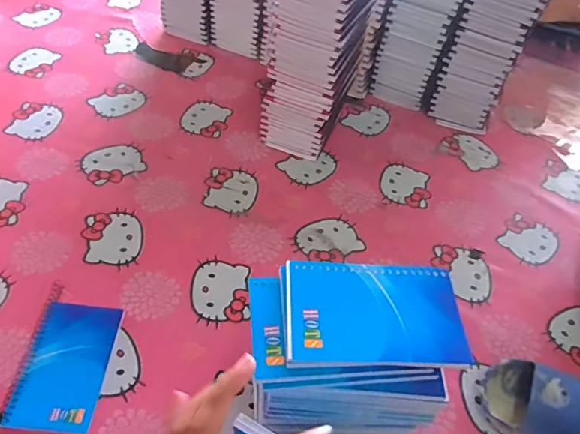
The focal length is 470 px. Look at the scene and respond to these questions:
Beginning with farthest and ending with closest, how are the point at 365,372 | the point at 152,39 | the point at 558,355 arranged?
the point at 152,39, the point at 558,355, the point at 365,372

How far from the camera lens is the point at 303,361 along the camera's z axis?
324 mm

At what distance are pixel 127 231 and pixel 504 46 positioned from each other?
0.576 m

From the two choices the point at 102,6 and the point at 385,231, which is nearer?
the point at 385,231

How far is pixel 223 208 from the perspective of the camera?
62.4cm

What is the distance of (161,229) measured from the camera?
58.7 centimetres

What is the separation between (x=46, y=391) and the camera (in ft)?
1.455

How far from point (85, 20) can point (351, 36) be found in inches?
22.33

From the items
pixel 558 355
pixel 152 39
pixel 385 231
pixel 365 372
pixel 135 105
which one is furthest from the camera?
pixel 152 39

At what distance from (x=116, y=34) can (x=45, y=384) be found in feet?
2.131

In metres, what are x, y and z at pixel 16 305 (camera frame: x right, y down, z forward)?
(-0.303, 0.098, 0.504)

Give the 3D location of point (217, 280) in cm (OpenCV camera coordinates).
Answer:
(-8.7, 7.6, 54.9)

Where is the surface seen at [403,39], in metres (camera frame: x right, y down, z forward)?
(0.171, -0.270, 0.718)

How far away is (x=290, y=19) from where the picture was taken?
56.5 cm

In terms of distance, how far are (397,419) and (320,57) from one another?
16.29 inches

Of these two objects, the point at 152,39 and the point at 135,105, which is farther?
the point at 152,39

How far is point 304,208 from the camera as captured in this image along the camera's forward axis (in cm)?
63.5

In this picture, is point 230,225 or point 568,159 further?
point 568,159

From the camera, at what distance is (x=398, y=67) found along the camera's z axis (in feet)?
2.467

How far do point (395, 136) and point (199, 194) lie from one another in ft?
1.083

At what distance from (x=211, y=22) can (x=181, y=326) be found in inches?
21.97

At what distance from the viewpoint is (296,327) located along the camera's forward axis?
335 mm

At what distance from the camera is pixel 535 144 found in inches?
30.57
